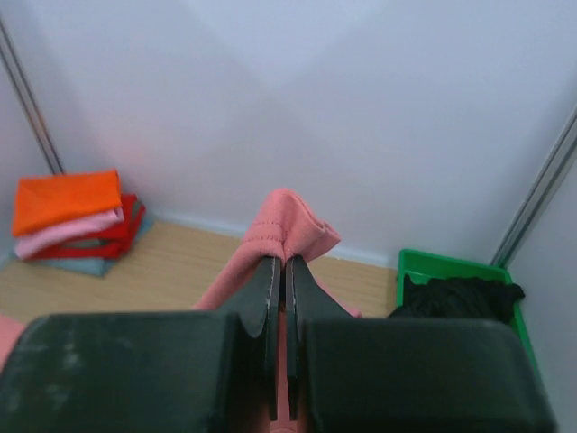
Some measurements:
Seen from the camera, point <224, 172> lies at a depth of 87 centimeters.
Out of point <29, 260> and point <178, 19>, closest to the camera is point <178, 19>.
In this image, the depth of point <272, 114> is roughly 75 centimeters.
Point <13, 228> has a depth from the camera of 76 centimeters.
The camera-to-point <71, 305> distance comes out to 75 centimeters.
